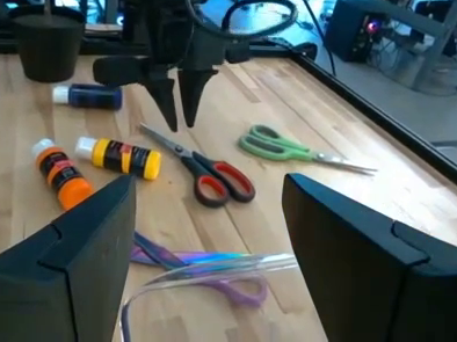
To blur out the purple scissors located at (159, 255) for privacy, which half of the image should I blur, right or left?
left

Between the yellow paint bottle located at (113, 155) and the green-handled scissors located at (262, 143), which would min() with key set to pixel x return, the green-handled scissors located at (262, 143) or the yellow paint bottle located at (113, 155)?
the yellow paint bottle

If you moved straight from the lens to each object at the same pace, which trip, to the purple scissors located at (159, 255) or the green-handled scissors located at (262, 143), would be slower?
the green-handled scissors

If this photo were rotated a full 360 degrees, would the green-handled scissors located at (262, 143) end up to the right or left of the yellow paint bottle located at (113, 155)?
right

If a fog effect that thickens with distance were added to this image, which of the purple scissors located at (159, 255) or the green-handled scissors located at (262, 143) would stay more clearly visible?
the purple scissors

